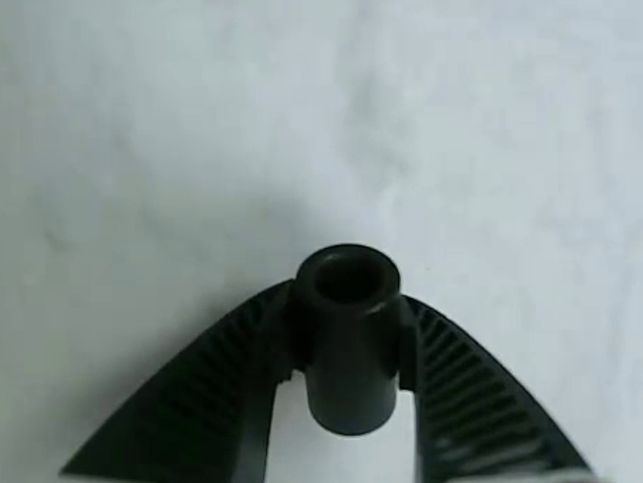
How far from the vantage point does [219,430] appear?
92 mm

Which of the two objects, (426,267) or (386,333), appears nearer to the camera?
(386,333)

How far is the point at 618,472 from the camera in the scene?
0.470 feet

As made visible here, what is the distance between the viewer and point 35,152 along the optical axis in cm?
13.2

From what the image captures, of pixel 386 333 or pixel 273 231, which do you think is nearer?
pixel 386 333

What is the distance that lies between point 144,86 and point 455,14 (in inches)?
2.83

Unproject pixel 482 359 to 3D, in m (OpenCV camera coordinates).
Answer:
(0.027, 0.020, 0.105)

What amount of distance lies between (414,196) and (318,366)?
0.05 metres

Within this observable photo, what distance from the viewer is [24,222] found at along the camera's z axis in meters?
0.13

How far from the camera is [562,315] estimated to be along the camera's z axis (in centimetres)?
14.3

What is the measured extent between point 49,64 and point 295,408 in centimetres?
8.8

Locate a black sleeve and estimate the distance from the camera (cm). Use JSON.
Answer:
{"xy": [348, 343], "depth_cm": 11.1}

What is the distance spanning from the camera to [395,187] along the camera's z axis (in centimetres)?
14.0

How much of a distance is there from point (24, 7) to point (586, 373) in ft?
0.48

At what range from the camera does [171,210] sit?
0.13m

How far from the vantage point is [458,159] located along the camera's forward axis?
0.465 feet

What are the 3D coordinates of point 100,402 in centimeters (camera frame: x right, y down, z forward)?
(-4.4, 3.2, 13.2)
